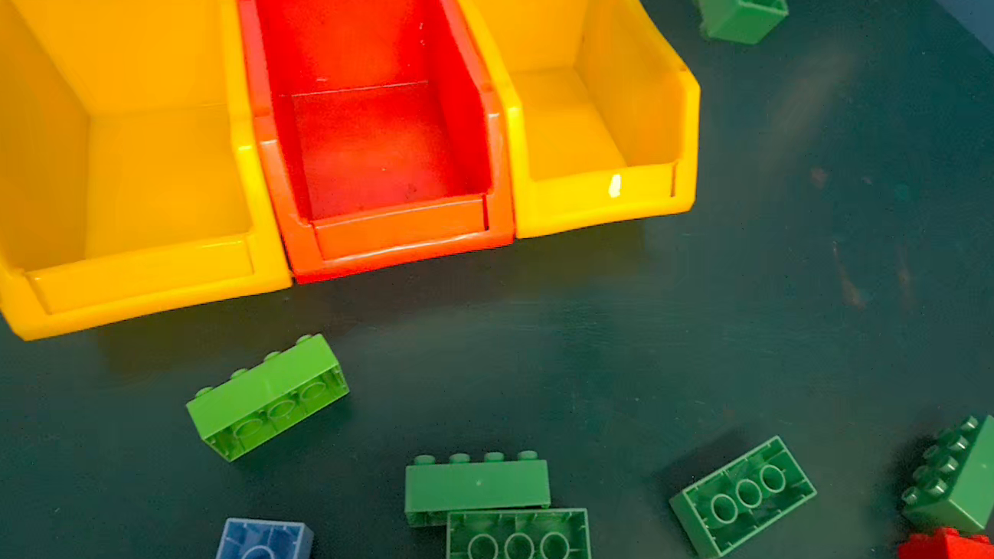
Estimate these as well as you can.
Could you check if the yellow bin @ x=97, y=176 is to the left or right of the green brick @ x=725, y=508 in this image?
left
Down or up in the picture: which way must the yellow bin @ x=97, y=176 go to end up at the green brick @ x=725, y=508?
down
